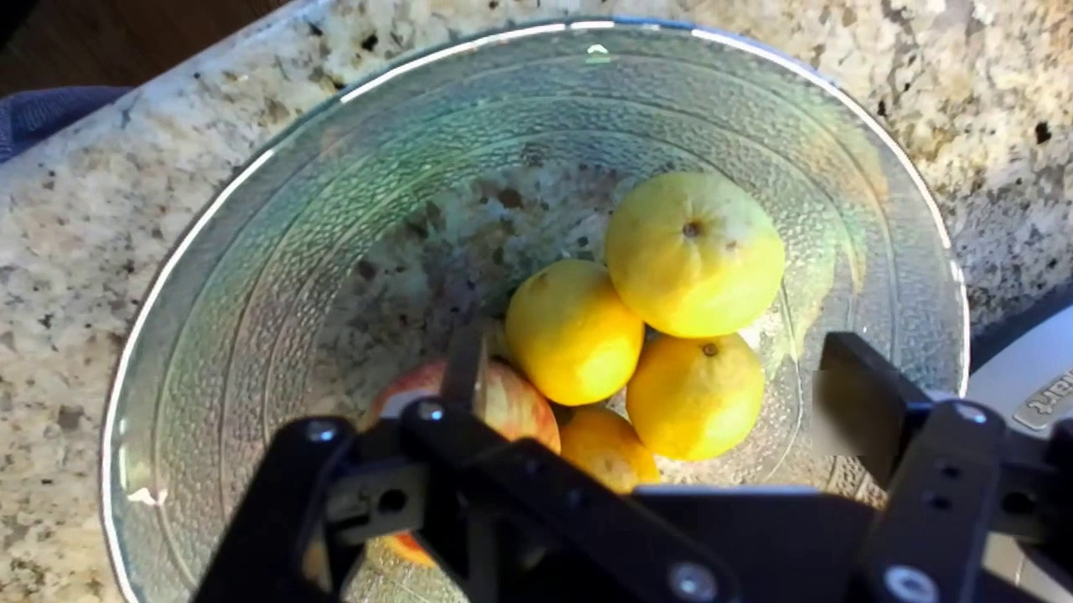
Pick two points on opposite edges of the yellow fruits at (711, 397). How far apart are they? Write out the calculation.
Physical size ≈ 5.7 cm
Edges: (625, 397), (763, 397)
Size in pixels = 763 - 625 = 138 px
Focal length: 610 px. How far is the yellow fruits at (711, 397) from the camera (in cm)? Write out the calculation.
Depth = focal length * physical size / size in pixels = 610 * 5.7 / 138 = 25.2 cm
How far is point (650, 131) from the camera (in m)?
0.225
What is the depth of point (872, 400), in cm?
13.5
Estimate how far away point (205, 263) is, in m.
0.166
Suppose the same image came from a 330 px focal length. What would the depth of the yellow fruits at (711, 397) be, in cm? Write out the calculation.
Depth = focal length * physical size / size in pixels = 330 * 5.7 / 138 = 13.6 cm
